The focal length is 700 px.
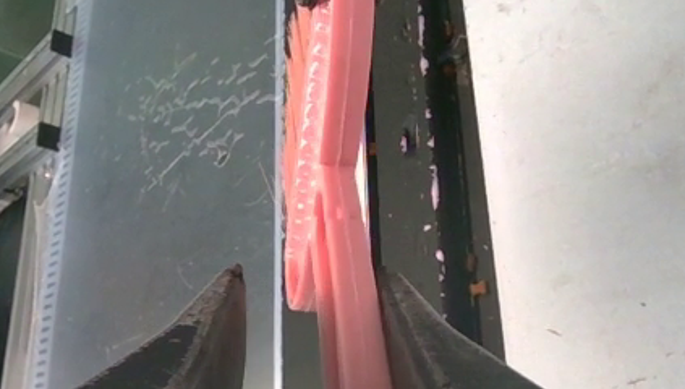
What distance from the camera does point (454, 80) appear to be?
1.253 ft

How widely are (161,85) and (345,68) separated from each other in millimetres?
498

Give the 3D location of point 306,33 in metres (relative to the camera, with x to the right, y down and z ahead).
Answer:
(-0.010, -0.044, 0.190)

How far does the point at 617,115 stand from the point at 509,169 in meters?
0.056

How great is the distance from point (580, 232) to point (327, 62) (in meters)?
0.188

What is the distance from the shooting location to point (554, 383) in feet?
0.975

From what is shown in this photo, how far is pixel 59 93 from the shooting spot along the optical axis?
80.1 centimetres

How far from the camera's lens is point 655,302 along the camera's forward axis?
0.276m

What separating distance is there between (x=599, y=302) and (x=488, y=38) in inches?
5.99

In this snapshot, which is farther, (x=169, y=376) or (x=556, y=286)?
(x=556, y=286)

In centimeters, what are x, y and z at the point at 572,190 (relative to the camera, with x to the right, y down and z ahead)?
(10.2, -0.2, 31.4)

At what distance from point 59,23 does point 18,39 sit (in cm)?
81.9

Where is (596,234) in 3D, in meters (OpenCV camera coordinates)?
(0.108, 0.017, 0.301)

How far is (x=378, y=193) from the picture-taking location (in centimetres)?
39.6

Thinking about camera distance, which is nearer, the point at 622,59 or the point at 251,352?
the point at 622,59

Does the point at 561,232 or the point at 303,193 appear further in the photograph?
the point at 561,232

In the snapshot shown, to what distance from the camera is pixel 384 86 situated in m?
0.415

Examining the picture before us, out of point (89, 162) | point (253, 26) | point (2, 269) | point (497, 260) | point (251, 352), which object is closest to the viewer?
point (497, 260)

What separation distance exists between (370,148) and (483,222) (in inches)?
3.66

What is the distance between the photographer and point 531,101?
0.341 metres

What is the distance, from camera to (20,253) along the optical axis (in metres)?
0.816

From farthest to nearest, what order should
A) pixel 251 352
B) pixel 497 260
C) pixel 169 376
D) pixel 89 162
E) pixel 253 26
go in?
pixel 89 162
pixel 253 26
pixel 251 352
pixel 497 260
pixel 169 376

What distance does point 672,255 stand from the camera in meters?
0.276
